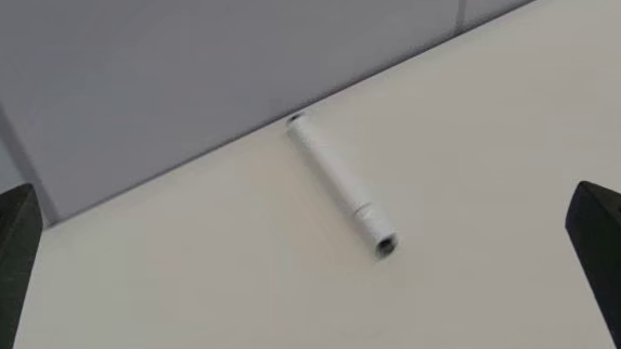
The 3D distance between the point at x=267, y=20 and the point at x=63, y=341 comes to 286 mm.
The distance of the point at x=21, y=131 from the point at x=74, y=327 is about 147 mm.
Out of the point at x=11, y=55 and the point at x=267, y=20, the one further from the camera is the point at x=267, y=20.
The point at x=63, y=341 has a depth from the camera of 487 mm.
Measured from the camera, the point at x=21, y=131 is 486 mm away.
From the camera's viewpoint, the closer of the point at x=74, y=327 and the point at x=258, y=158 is the point at x=74, y=327.
